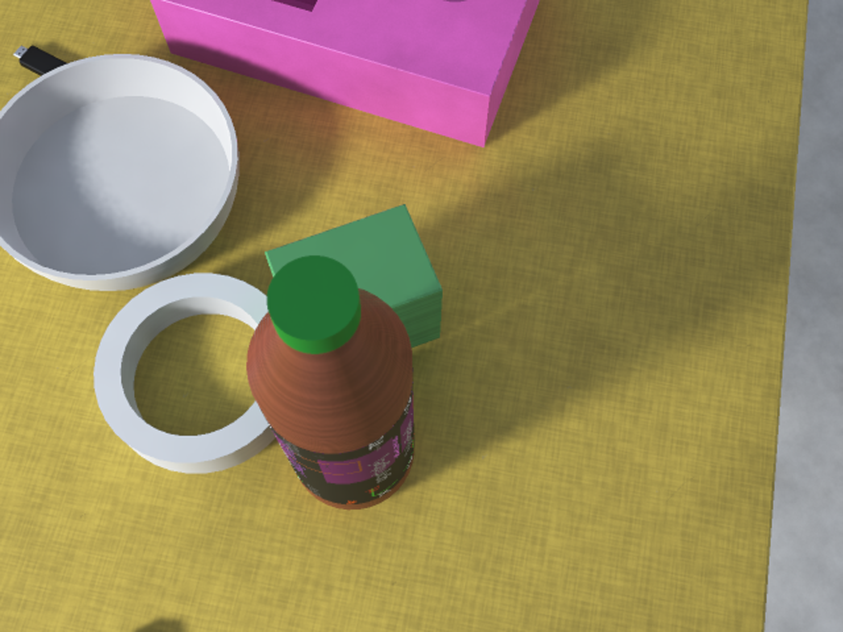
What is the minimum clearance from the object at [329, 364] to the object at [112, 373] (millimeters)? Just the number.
6
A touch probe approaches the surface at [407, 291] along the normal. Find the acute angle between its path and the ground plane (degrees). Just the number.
89
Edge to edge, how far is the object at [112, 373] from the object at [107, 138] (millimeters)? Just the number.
5
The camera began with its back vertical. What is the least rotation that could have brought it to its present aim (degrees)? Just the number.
68
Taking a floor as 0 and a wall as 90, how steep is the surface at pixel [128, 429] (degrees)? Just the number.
0
